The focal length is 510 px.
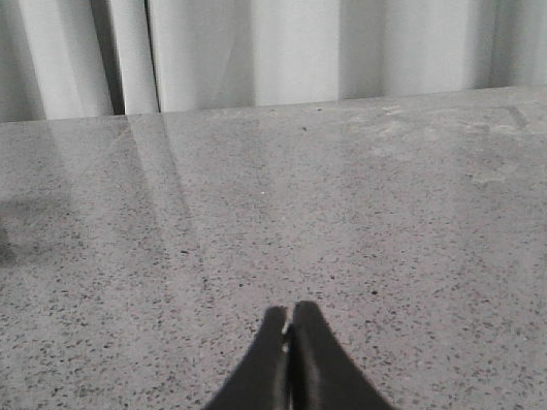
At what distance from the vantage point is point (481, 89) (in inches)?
25.14

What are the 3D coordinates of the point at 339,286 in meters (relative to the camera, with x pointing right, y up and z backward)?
(0.036, -0.045, -0.279)

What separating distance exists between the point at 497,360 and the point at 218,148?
13.98 inches

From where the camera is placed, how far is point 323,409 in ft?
0.238

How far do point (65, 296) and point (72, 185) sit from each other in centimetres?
18.2

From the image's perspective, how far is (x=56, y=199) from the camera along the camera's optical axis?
1.397 ft

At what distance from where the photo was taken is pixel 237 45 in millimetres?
630

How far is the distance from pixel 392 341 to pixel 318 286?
5.7cm

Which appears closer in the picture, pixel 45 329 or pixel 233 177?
pixel 45 329

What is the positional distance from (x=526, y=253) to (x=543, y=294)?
0.041 m

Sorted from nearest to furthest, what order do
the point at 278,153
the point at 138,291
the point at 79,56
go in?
1. the point at 138,291
2. the point at 278,153
3. the point at 79,56

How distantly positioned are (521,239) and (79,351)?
10.10 inches

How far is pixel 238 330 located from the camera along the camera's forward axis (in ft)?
0.831

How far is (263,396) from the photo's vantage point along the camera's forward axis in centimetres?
7.7

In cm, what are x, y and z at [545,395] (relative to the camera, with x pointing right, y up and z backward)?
(10.8, -7.6, -20.1)

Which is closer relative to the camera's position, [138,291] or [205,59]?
[138,291]

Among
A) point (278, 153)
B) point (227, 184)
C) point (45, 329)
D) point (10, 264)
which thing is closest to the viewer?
point (45, 329)

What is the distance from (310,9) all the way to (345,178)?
0.916 ft

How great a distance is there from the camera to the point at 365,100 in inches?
25.06

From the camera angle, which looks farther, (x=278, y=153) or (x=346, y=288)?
(x=278, y=153)

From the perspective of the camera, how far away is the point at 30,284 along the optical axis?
31.0cm

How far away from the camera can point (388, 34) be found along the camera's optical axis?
0.620 m

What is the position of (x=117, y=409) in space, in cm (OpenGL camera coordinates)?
(-6.5, -8.5, -21.5)
